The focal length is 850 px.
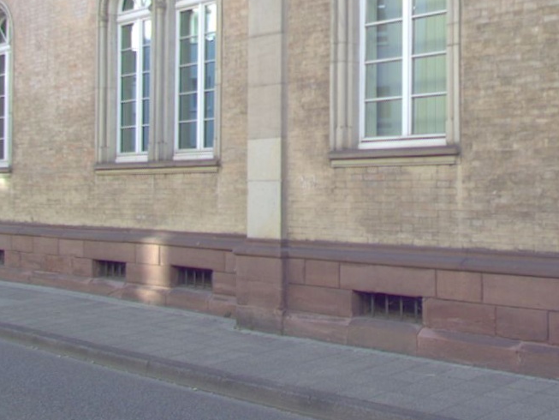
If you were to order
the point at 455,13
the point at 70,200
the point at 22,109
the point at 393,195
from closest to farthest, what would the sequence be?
the point at 455,13 < the point at 393,195 < the point at 70,200 < the point at 22,109

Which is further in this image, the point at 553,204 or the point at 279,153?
the point at 279,153

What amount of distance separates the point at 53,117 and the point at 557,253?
8.68 m

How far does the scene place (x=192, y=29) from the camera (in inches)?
451

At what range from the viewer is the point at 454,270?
7.23 m

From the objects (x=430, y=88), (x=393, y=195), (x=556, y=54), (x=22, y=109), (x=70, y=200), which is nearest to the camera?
(x=556, y=54)

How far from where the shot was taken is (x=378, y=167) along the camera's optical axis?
796cm

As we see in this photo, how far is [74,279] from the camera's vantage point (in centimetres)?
1246

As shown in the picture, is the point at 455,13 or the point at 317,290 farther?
the point at 317,290

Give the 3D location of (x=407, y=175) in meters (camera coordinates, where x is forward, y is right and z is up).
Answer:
(7.70, 1.18, 0.31)

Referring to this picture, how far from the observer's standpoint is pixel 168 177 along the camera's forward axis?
11.0 metres

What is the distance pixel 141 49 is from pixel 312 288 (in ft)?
16.0

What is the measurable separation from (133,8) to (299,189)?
195 inches

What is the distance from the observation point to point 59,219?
13.0 meters

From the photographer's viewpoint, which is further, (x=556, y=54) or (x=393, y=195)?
(x=393, y=195)

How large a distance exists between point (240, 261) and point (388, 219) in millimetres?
1936

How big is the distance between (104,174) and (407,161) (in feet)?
18.3

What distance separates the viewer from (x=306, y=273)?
8552 mm

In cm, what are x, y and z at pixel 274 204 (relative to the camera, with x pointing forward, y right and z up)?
(889, -4, 6)

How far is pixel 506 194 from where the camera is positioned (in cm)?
692

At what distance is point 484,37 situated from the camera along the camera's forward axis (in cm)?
706

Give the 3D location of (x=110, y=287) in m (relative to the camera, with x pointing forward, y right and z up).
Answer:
(11.76, -2.27, -1.01)

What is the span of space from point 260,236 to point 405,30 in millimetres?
2605
